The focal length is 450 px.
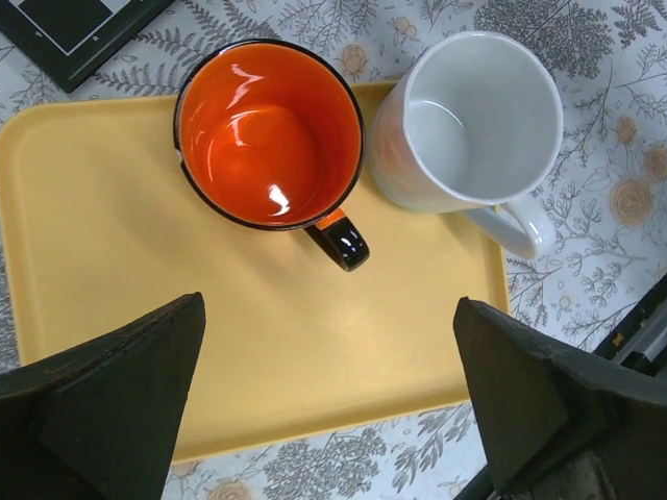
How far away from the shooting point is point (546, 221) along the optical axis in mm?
240

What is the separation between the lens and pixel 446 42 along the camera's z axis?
8.64 inches

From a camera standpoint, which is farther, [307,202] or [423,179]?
[307,202]

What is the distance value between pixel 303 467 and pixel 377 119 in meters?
0.229

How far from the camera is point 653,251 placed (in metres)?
0.349

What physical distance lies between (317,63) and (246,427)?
0.725ft

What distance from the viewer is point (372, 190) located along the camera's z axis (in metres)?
0.304

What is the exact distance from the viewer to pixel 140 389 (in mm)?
102

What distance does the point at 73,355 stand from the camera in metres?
0.092

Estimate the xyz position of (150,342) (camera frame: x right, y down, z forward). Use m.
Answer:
(-0.044, 0.022, 0.107)

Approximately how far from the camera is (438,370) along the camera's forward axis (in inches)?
12.22

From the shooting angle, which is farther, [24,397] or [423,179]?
[423,179]

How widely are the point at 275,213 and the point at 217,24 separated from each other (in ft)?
0.419

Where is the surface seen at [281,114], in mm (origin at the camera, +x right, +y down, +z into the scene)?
(-32, -85, 283)

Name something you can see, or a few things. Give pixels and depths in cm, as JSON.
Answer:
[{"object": "orange mug", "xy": [269, 129], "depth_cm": 28.3}]

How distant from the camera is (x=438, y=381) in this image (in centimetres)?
31.0

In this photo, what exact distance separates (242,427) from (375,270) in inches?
5.27

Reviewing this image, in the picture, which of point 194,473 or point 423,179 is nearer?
point 423,179
